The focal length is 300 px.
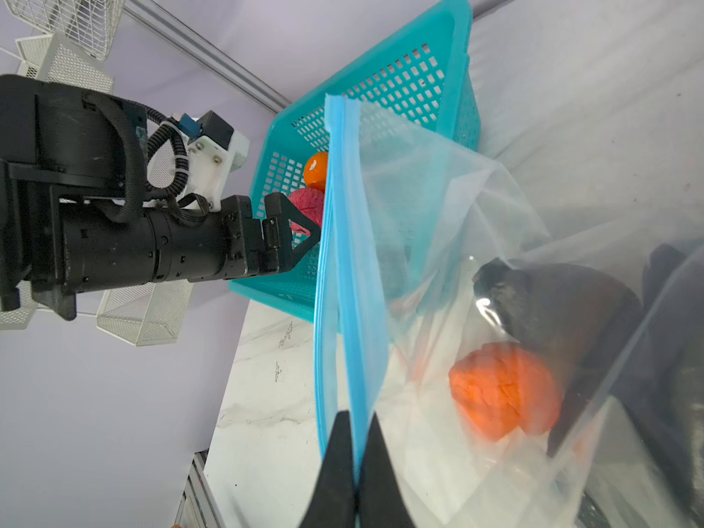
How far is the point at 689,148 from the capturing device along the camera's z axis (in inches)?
7.33

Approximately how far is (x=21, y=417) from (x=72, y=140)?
549 mm

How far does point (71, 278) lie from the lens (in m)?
0.177

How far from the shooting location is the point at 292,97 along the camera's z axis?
25.35 inches

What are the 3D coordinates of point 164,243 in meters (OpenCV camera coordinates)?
(-0.136, -0.014, 0.215)

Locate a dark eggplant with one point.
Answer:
[562, 306]

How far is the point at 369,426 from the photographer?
83 millimetres

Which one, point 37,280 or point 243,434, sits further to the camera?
point 243,434

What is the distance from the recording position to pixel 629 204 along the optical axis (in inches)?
7.96

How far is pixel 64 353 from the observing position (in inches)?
19.34

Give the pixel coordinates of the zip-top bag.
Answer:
(462, 219)

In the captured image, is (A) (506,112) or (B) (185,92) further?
(B) (185,92)

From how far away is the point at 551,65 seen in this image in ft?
0.865

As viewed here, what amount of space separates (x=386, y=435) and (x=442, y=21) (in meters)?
0.337

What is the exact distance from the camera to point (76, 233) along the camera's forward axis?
0.177 meters

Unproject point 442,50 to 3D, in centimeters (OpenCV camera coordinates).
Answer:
(8.1, -17.9, 25.8)

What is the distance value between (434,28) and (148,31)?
54.0cm

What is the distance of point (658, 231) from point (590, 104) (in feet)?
0.362
